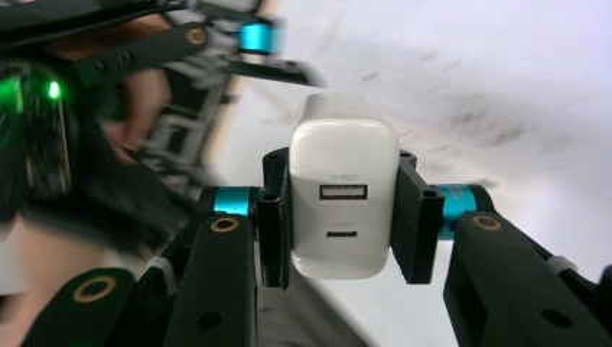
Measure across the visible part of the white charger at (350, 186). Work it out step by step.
True size ~ 3.1 cm
Endpoints: (292, 186), (394, 186)
Size in pixels = 394 - 292 = 102 px
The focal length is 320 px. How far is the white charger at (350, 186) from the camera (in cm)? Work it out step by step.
Depth = focal length * true size / size in pixels = 320 * 3.1 / 102 = 9.7 cm
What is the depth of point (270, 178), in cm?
9.3
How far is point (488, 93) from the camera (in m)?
0.29
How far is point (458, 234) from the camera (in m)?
0.07
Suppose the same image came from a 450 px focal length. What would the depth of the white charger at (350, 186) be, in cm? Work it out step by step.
Depth = focal length * true size / size in pixels = 450 * 3.1 / 102 = 13.7 cm
